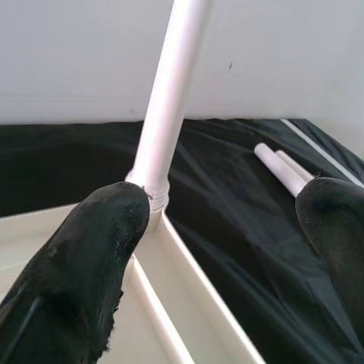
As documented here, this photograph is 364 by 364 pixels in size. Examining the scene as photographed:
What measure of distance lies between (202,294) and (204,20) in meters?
0.228

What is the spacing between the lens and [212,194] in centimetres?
45.1

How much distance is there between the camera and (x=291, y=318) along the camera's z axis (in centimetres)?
31.0

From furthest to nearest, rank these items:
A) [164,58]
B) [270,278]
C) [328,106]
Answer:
[328,106], [270,278], [164,58]

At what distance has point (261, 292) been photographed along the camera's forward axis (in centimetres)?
32.5

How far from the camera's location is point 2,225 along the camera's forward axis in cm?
28.9

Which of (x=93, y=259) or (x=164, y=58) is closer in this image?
(x=93, y=259)

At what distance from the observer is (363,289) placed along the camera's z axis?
6.7cm

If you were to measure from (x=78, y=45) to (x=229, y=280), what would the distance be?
0.346 meters

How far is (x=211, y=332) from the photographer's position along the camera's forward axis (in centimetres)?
25.5

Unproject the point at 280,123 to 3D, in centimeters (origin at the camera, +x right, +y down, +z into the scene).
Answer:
(25.7, -15.3, 78.5)

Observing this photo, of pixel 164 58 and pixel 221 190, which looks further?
pixel 221 190

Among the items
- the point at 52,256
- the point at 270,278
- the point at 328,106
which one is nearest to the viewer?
the point at 52,256

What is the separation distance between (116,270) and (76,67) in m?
0.404

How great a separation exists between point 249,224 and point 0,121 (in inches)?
14.24

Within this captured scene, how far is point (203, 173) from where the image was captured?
492 mm

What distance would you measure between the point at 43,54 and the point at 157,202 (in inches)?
9.83

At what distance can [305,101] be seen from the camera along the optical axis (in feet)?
2.551

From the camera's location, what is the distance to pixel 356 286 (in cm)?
6.9

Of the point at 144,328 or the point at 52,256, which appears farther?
the point at 144,328

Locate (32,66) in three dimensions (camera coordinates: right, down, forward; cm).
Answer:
(-18.7, -14.6, 39.2)

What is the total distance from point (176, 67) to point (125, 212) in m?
0.178

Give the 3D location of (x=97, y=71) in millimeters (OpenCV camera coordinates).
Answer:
(-117, -154, 430)
